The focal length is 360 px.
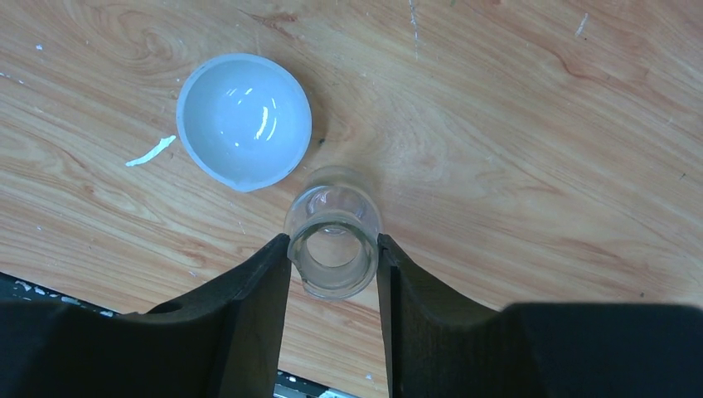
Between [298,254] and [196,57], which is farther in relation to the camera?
[196,57]

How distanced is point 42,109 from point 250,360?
0.198 metres

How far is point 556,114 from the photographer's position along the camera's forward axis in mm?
200

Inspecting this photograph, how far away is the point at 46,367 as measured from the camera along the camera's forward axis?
0.032m

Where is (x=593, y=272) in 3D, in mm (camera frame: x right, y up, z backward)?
(160, -49, -230)

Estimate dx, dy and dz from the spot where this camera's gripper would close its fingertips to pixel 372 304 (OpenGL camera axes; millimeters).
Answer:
(22, -50, -82)

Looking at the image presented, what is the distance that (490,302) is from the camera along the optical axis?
0.233 m

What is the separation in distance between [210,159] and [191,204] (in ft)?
0.138

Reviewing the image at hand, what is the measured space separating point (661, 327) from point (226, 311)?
6.7cm

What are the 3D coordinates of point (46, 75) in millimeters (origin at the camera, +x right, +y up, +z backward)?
(-160, 64, -186)

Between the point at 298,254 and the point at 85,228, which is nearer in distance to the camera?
the point at 298,254

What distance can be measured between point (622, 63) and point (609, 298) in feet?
0.489

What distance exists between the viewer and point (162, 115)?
19.4 cm

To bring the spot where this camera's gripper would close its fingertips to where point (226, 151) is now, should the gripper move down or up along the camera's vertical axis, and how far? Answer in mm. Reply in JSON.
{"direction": "up", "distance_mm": 43}

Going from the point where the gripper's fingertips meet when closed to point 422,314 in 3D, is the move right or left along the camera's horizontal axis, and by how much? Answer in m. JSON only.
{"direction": "right", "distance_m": 0.020}

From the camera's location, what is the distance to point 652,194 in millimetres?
216

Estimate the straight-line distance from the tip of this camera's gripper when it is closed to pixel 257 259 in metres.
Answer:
0.043

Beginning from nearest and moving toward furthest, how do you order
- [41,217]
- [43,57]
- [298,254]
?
[298,254] < [43,57] < [41,217]

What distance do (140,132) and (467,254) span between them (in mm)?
204

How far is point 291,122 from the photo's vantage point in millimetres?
178

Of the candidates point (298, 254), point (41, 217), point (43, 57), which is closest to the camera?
point (298, 254)

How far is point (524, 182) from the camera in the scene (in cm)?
21.1

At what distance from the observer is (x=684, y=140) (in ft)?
0.678

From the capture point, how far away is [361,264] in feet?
0.446

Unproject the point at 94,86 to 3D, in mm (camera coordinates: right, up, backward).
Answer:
(-135, 59, -188)

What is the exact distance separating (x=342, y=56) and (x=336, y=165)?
59 millimetres

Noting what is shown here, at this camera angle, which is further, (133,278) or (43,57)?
(133,278)
